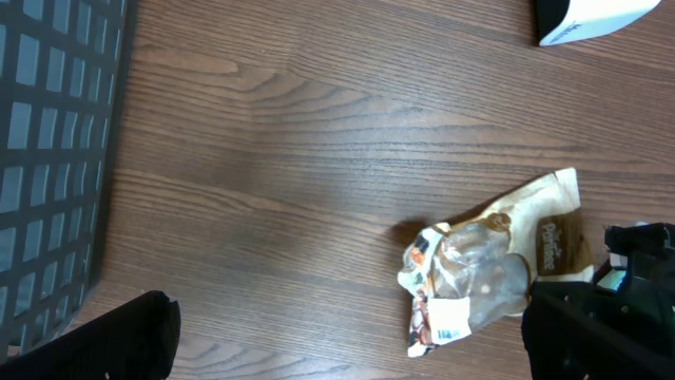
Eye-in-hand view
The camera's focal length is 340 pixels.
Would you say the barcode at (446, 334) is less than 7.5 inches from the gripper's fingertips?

No

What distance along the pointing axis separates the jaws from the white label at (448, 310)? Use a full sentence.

In the gripper's forward direction, the gap from the tips to the white label at (448, 310) measures 0.181 metres.

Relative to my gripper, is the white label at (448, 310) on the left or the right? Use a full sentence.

With the gripper as reference, the white label at (448, 310) sits to the right.

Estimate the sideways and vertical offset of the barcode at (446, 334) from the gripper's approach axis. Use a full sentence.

It's 0.107 metres to the right and 0.204 metres down in the gripper's frame.

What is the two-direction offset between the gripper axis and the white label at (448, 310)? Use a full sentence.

The gripper should go 0.109 metres to the right and 0.183 metres down.

